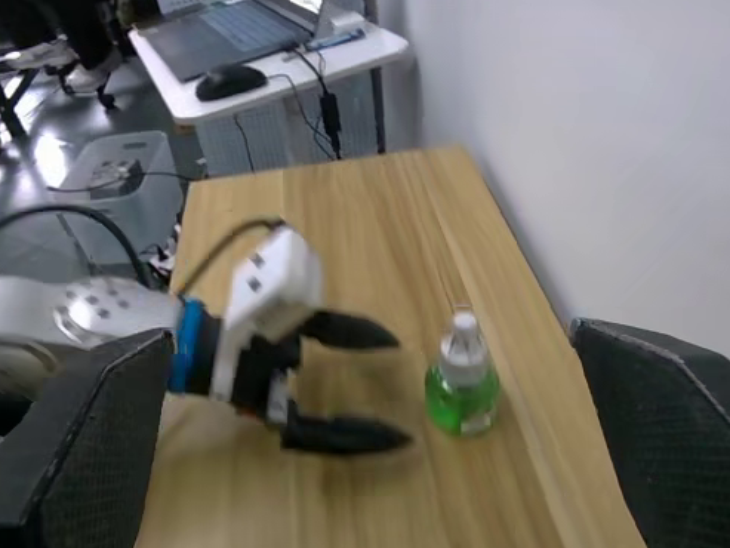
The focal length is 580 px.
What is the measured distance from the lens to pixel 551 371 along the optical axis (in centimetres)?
37.7

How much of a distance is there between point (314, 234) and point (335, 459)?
223 millimetres

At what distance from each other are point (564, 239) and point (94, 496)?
442mm

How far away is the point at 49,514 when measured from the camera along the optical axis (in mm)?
58

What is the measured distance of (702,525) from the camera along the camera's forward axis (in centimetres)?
7.2

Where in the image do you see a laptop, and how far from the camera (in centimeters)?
(253, 17), 110.9 centimeters

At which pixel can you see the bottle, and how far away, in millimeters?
[459, 381], 330 millimeters

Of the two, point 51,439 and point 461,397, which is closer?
point 51,439

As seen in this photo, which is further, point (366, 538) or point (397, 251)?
point (397, 251)

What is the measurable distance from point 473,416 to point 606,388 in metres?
0.248

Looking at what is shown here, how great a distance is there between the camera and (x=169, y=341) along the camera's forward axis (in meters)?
0.102

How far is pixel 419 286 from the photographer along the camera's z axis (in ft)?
1.463

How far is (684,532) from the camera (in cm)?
7.5

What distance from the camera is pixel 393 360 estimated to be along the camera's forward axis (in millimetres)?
389

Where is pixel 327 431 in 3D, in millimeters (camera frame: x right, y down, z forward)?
(-20, 88, 318)

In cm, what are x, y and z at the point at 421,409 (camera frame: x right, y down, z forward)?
(3.5, 8.4, 35.8)

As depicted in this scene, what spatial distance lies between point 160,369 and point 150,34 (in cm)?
117.1

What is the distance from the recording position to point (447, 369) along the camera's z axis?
0.329 metres

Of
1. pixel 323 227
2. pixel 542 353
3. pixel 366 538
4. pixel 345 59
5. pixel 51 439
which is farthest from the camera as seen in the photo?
pixel 345 59
